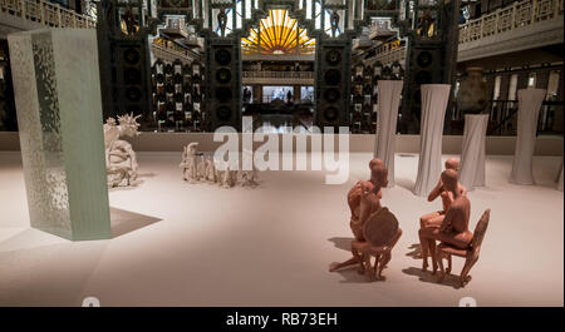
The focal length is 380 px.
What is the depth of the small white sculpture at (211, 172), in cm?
555.5
